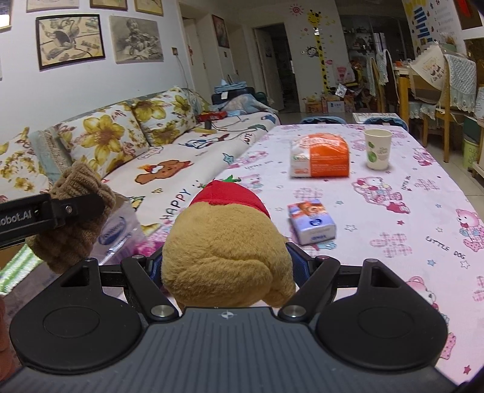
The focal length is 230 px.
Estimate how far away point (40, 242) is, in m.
0.095
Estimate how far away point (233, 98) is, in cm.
170.4
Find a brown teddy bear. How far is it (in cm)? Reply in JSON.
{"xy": [226, 255], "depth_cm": 8.5}
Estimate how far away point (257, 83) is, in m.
3.338
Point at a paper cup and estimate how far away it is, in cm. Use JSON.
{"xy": [378, 139], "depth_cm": 34.5}
